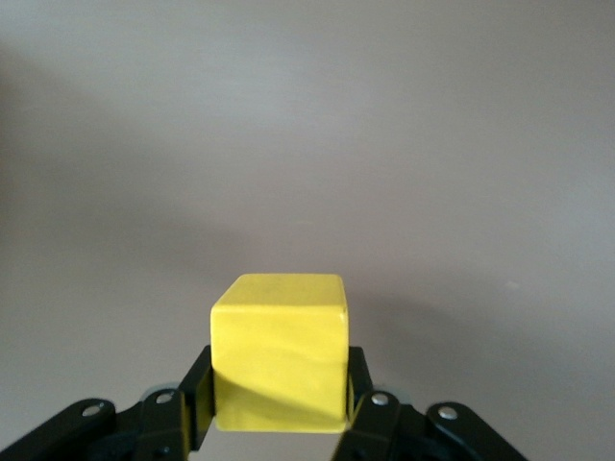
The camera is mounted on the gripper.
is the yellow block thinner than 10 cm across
yep
